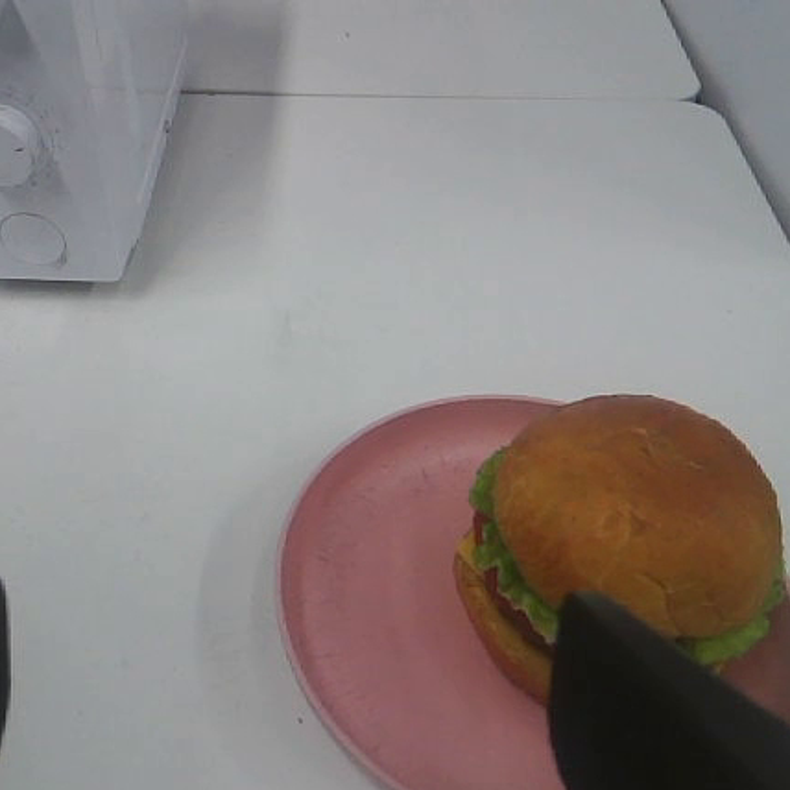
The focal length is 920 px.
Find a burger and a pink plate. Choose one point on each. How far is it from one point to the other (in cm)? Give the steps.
Burger: pixel (634, 508), depth ~ 29.6 cm
Pink plate: pixel (377, 589), depth ~ 38.1 cm
Offset in the image plane ~ 8.6 cm
Depth offset = 38.1 - 29.6 = 8.5 cm
Distance = sqrt(offset in the image plane**2 + depth offset**2) = sqrt(8.6**2 + 8.5**2) = 12.1 cm
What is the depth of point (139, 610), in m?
0.40
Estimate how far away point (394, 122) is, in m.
0.66
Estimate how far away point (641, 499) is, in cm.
29.7
